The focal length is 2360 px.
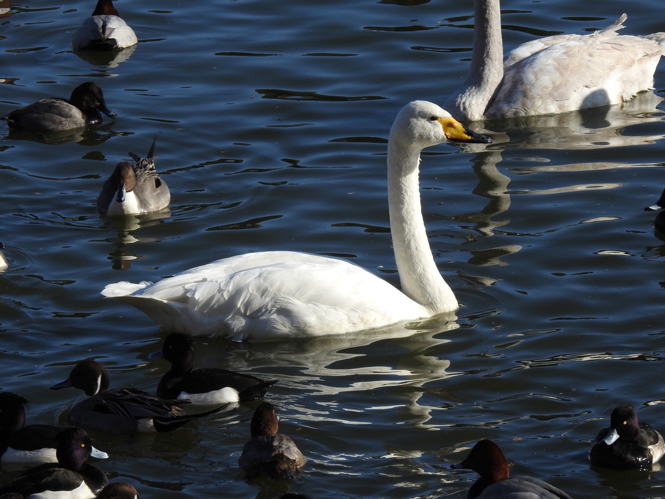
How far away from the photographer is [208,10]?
35.7 meters

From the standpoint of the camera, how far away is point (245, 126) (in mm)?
27469

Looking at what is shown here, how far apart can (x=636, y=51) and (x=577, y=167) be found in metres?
4.38

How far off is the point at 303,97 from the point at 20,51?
5095 mm

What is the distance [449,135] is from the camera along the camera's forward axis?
18203mm

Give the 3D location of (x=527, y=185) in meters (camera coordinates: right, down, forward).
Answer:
(1.96, -0.64, 23.69)

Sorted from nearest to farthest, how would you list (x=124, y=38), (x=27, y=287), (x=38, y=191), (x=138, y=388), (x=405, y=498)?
(x=405, y=498) → (x=138, y=388) → (x=27, y=287) → (x=38, y=191) → (x=124, y=38)

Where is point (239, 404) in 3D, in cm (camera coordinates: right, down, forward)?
(-62, 102, 1563)

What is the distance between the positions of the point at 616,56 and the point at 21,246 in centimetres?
931

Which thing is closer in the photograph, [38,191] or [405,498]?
[405,498]

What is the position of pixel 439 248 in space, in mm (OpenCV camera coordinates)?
(954, -6, 21094)

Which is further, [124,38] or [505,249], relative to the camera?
[124,38]

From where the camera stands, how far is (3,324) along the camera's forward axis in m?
18.3

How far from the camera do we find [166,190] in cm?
2378

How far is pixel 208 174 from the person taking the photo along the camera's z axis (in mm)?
24984

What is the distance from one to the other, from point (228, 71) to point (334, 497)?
18.0 meters

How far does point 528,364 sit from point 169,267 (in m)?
4.82

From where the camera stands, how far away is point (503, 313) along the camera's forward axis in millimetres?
18391

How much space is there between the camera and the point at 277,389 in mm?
16156

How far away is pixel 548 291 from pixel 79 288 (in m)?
3.89

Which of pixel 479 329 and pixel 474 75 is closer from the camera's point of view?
pixel 479 329

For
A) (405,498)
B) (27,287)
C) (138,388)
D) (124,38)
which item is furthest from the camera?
(124,38)

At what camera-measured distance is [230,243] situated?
2152 centimetres
